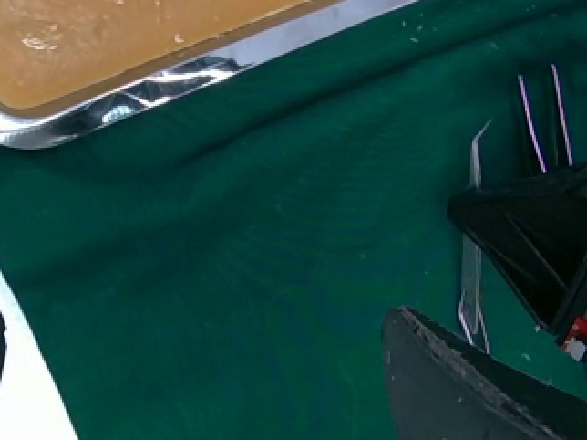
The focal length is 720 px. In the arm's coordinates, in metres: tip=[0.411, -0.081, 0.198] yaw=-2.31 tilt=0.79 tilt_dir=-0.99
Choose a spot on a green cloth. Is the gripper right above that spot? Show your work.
Green cloth: pixel (208, 256)
Going straight down, the gripper lands at: (117, 227)
Gap right in the image ≈ 0.042 m
Gap up in the image ≈ -0.015 m
Image right, in the arm's axes = (cos(yaw), sin(yaw)) = (cos(-2.31), sin(-2.31)) = (-0.674, -0.739)
Image up, in the arm's axes = (-sin(yaw), cos(yaw)) = (0.739, -0.674)
Move = gap right × image right + gap up × image up = 0.042 × (-0.674, -0.739) + (-0.015) × (0.739, -0.674) = (-0.039, -0.021) m
Target = tip + move = (0.411, -0.081) + (-0.039, -0.021) = (0.372, -0.102) m
Distance to move = √((-0.039)² + (-0.021)²) = 0.044 m
Lined up (within 0.02 m)? 0.044 ≥ 0.02, so no
